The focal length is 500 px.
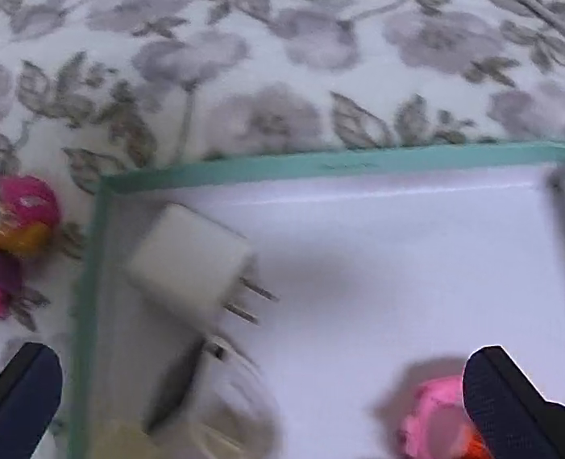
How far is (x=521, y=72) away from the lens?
0.265 metres

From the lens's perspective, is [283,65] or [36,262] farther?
[283,65]

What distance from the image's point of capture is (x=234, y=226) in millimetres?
232

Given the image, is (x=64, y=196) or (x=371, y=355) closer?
(x=371, y=355)

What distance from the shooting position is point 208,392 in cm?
15.4

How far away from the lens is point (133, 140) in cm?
26.3

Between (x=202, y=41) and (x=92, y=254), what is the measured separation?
15.9 centimetres

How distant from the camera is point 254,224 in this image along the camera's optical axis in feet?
0.761

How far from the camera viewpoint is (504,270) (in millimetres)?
214

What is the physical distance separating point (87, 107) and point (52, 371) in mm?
221

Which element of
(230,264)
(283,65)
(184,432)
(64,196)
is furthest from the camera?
(283,65)

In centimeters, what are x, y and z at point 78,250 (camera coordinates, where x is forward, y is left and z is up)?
(23.6, 10.3, -1.2)

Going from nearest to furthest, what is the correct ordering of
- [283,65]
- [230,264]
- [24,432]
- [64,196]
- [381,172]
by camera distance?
[24,432], [230,264], [381,172], [64,196], [283,65]

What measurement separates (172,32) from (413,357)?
244 millimetres

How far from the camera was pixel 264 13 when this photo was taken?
11.84 inches

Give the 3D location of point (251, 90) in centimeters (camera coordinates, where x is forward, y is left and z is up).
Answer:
(27.2, 1.7, 7.8)

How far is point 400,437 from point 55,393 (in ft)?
0.463

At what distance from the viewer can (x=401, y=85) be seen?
26.7cm

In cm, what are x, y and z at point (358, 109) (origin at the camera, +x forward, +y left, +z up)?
(26.1, -4.1, 6.5)

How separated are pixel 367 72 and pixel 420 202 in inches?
3.51

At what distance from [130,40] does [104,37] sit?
0.074ft

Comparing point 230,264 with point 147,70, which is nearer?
point 230,264

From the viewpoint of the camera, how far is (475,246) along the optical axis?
22.0 centimetres
